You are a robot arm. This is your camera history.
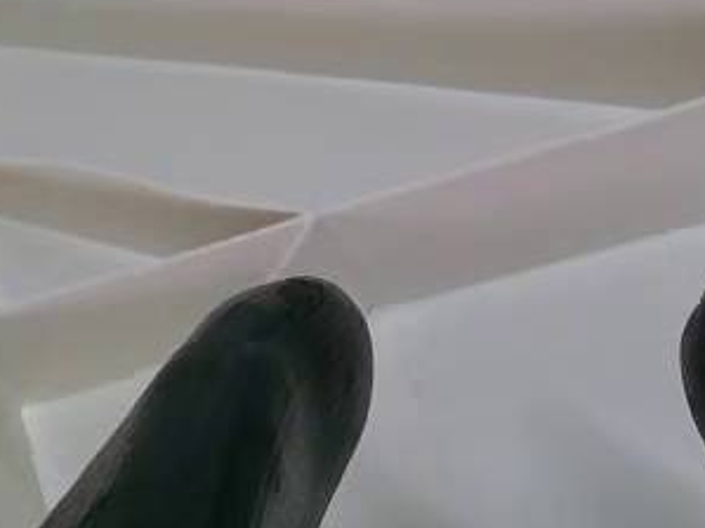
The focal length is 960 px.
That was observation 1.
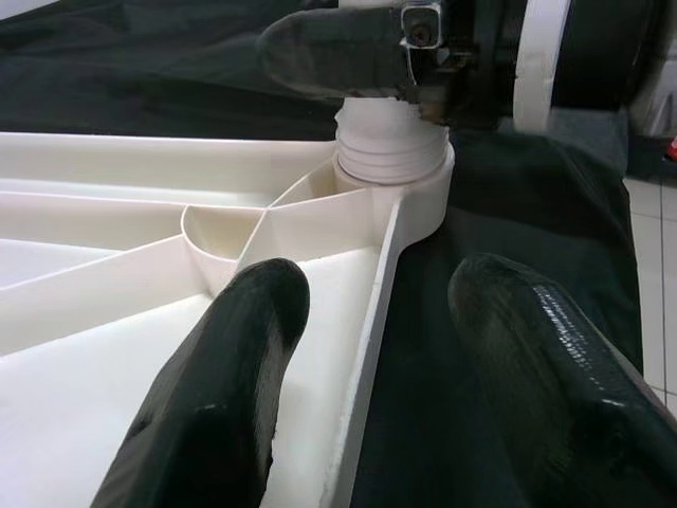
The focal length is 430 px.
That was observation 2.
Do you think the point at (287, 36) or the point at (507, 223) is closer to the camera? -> the point at (287, 36)
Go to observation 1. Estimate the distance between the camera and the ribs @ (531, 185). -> about 18.0 centimeters
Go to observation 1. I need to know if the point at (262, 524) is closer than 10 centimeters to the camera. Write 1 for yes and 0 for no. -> 1
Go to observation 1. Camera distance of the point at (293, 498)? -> about 7.8 centimeters
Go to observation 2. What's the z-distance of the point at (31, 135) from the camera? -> about 22.1 centimeters
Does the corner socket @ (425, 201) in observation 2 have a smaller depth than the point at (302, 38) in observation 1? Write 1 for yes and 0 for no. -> 1
